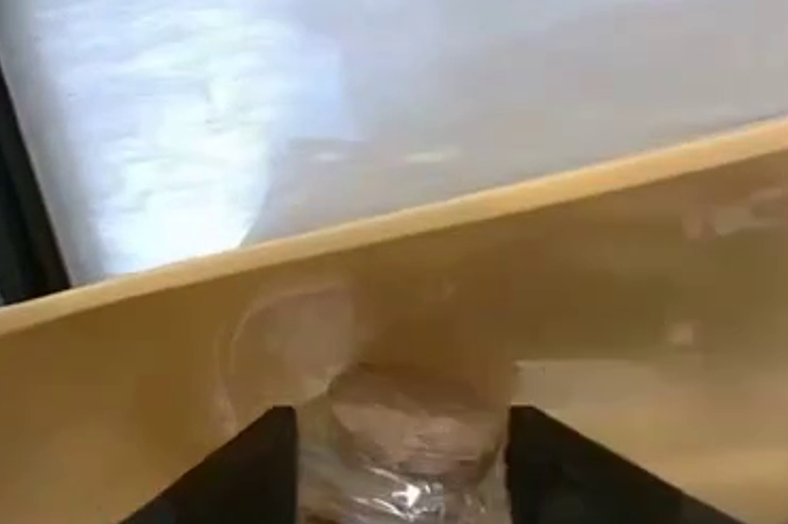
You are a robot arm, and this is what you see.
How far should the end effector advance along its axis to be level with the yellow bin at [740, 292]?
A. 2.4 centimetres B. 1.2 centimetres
B.
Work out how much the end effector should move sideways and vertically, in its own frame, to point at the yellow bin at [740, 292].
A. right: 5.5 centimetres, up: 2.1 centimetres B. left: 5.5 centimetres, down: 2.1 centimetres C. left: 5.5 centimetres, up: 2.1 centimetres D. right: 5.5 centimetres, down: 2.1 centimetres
A.
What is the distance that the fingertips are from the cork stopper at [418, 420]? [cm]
0.7 centimetres
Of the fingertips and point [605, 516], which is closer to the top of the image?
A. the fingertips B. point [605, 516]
A.
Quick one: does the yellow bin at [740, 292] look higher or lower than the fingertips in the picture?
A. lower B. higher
B.
